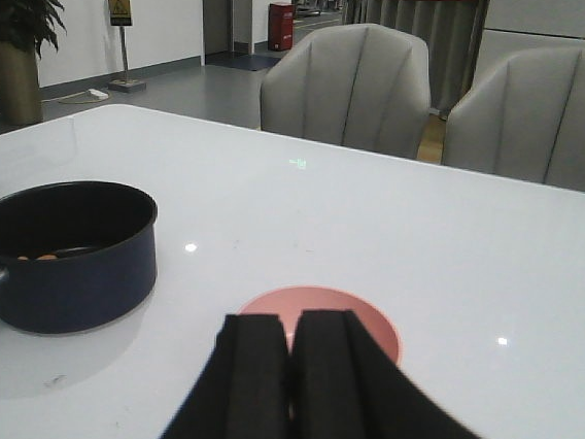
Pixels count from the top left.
For my depth test, please say which of the spot at pixel 124,105 and the spot at pixel 238,413 is the farther object.
(1) the spot at pixel 124,105 (2) the spot at pixel 238,413
Answer:
1
What's the depth of the spot at pixel 536,431 in this frame?
(1) 40.5 cm (2) 26.8 cm (3) 61.3 cm
Answer:
1
Estimate the true distance between the spot at pixel 124,105 and the spot at pixel 536,431.
(1) 177.0 cm (2) 105.9 cm
Answer:
2
does the spot at pixel 420,119 sit closer to the lens than the spot at pixel 420,375 does
(1) No (2) Yes
Answer:
1
